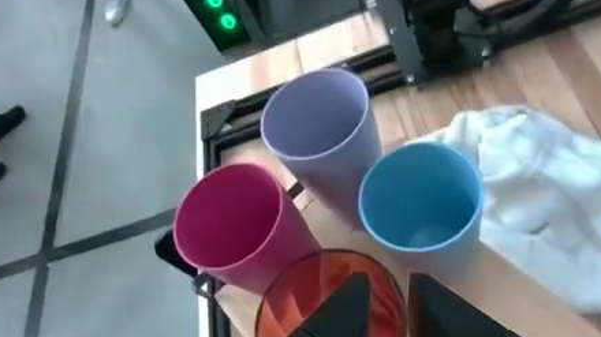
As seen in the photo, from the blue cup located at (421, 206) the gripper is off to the left.
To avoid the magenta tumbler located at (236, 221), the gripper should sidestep right.
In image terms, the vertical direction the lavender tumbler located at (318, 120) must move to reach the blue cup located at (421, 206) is down.
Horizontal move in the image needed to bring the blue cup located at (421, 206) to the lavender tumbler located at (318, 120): left.
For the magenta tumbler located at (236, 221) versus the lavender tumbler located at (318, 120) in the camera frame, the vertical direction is down.
